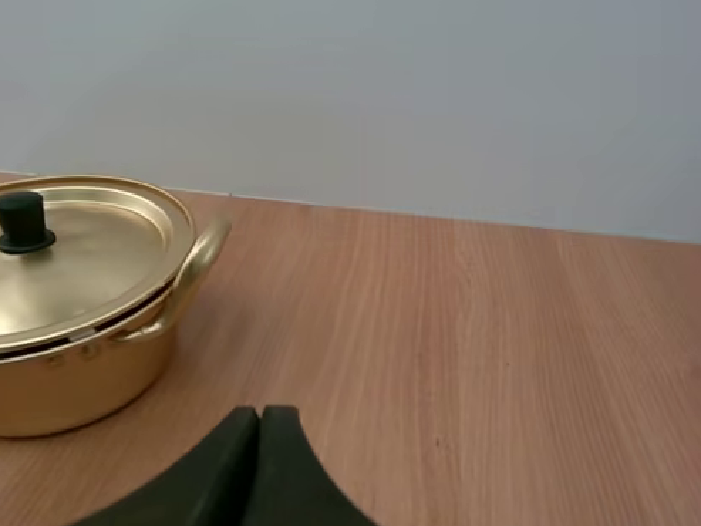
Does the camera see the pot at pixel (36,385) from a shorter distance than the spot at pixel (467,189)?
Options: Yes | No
Yes

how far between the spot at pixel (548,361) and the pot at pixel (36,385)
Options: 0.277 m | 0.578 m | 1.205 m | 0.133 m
0.277 m

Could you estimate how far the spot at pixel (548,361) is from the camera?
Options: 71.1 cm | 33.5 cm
33.5 cm

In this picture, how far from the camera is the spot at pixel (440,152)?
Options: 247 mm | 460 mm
460 mm

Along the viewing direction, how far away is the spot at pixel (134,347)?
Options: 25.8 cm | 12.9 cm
25.8 cm

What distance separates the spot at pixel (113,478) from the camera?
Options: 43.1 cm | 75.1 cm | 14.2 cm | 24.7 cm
24.7 cm

